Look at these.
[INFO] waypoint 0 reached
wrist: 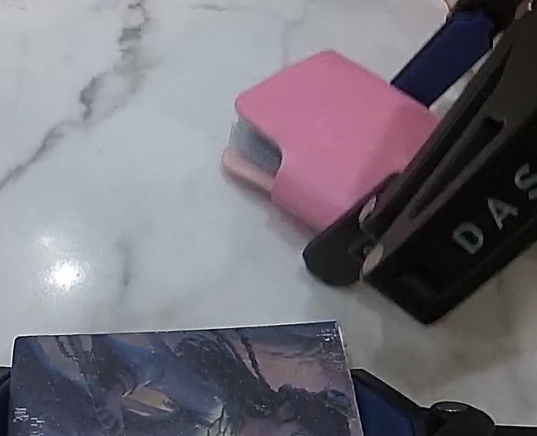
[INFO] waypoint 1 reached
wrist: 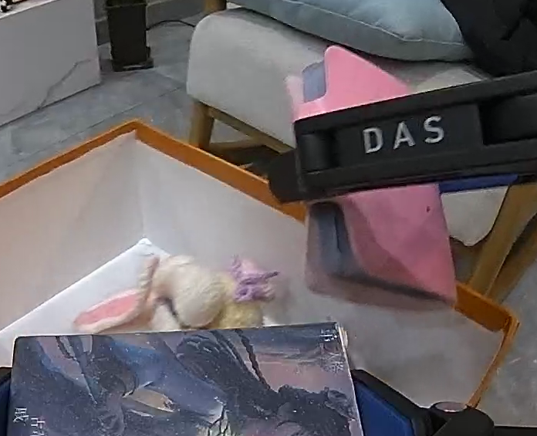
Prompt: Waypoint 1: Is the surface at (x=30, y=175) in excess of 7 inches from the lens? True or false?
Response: True.

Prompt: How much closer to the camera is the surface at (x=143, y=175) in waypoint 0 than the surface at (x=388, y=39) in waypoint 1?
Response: 18.9 inches.

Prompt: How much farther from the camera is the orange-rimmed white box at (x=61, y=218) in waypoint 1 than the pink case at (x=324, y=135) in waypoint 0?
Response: 7.9 inches.

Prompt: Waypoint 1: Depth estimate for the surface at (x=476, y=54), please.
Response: 29.8 inches.

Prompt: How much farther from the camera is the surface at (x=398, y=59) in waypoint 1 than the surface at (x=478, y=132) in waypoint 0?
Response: 26.3 inches.

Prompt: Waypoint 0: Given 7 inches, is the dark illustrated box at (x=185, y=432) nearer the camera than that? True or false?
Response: True.

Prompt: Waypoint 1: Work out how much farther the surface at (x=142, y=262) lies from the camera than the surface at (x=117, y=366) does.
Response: 12.7 inches.

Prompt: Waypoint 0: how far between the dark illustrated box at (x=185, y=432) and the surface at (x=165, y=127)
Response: 5.2 inches.

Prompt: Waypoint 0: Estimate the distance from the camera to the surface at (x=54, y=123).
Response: 8.6 inches.

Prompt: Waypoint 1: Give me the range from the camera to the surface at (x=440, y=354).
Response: 12.3 inches.

